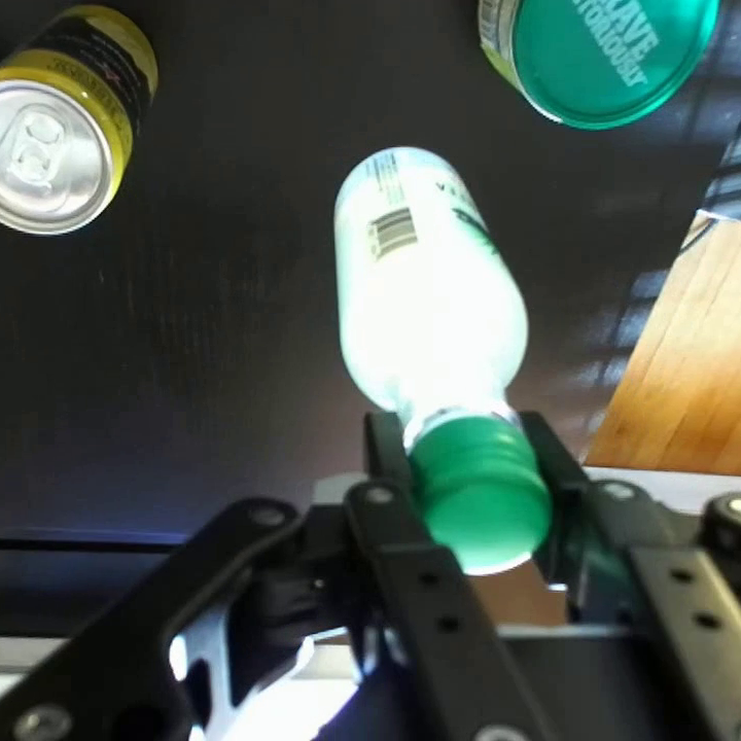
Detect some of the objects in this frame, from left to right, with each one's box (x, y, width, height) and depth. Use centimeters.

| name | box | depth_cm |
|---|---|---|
| clear plastic bottle | [334, 147, 217, 426] | 17.8 |
| green canister | [478, 0, 241, 130] | 33.0 |

